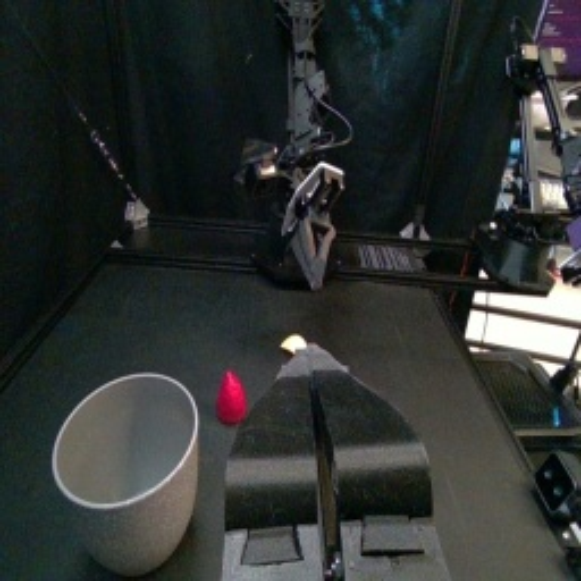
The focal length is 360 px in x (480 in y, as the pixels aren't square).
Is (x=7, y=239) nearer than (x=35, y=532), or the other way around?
(x=35, y=532)

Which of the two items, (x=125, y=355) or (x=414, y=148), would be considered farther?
(x=414, y=148)

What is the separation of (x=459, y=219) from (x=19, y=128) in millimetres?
1062

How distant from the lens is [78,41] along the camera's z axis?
0.765 metres

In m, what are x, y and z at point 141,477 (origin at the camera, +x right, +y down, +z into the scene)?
(-0.174, 0.164, 0.413)

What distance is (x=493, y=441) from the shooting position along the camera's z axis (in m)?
0.505

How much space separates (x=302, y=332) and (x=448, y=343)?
0.274 meters

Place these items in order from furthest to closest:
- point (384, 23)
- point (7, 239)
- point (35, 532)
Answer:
point (384, 23) → point (7, 239) → point (35, 532)

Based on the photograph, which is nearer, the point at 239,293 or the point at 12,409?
the point at 12,409

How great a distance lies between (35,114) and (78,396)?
0.403 meters

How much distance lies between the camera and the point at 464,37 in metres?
0.893

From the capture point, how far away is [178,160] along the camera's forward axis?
101.8 cm

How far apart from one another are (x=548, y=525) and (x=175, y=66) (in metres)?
1.040

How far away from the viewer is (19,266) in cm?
61.8

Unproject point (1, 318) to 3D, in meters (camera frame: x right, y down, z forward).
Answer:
(-0.484, 0.036, 0.588)

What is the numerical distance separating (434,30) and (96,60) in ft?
2.718

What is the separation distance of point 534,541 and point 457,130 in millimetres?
829

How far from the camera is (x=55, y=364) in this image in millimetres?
596

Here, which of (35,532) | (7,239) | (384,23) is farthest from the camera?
(384,23)

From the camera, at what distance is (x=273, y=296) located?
76.5 cm

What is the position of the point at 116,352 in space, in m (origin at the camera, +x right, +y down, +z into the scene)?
(-0.305, 0.082, 0.620)

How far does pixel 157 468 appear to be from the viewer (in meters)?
0.415

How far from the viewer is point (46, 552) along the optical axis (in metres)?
0.380
